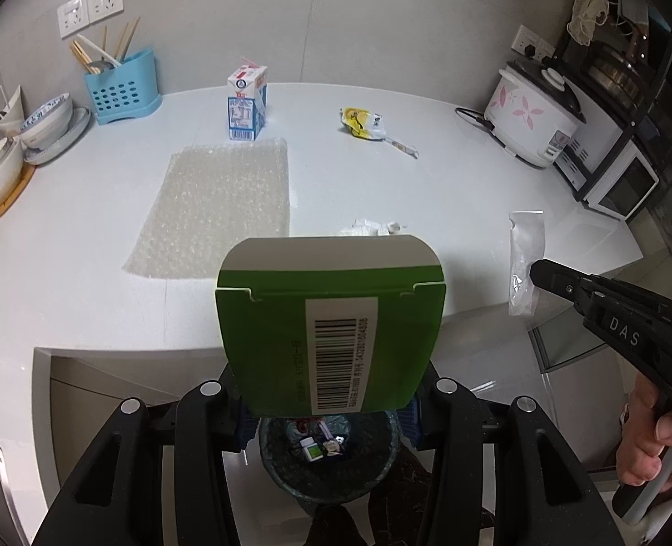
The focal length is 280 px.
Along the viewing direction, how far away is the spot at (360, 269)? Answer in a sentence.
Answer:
That's 62 mm.
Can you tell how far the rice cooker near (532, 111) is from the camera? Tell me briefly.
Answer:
Maybe 416 mm.
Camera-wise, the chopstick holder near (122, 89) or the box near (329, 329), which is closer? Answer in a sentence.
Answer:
The box is nearer the lens.
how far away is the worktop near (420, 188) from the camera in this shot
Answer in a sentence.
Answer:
Its depth is about 383 mm.
